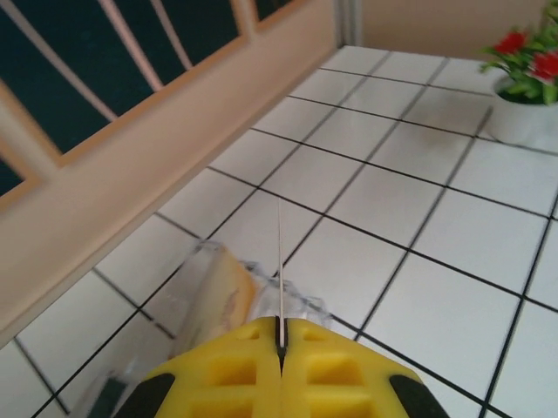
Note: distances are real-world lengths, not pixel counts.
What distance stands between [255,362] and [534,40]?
0.418m

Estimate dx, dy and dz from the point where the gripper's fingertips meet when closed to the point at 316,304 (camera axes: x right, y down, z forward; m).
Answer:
(0.035, 0.053, 0.229)

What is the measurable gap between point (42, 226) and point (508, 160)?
0.537 m

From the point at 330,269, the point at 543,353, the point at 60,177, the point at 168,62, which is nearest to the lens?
the point at 543,353

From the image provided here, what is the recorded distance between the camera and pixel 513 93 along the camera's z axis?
37.0 centimetres

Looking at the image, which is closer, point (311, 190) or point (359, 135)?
point (311, 190)

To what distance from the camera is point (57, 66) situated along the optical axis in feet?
1.135

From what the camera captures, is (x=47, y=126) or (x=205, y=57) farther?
(x=205, y=57)

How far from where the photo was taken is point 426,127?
463mm

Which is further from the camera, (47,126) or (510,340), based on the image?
(47,126)

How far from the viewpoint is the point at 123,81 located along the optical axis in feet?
1.318

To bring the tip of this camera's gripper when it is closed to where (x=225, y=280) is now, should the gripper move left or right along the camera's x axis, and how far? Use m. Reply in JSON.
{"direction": "left", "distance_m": 0.040}

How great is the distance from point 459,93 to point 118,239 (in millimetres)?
516

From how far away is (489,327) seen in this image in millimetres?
279

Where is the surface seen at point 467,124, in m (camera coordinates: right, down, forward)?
(0.251, -0.115, 0.451)

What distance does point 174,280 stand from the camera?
0.372m

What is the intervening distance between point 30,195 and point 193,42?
27.5 cm

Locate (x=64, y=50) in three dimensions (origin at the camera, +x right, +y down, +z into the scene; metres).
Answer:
(-0.216, -0.162, 0.345)

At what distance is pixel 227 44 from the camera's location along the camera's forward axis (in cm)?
50.2

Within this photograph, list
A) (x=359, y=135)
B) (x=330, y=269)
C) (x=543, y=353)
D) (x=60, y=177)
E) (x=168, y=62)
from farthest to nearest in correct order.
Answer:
(x=359, y=135) → (x=168, y=62) → (x=60, y=177) → (x=330, y=269) → (x=543, y=353)

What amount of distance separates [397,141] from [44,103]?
41.0 centimetres

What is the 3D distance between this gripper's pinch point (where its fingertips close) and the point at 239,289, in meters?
0.178

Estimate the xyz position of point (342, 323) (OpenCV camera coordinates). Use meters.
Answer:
(0.058, 0.100, 0.306)

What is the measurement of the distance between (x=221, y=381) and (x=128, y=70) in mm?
420

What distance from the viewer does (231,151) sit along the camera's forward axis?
1.675 feet

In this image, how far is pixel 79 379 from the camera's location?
31.7 centimetres

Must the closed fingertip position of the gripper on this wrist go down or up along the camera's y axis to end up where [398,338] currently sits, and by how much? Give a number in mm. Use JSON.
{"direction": "down", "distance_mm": 73}
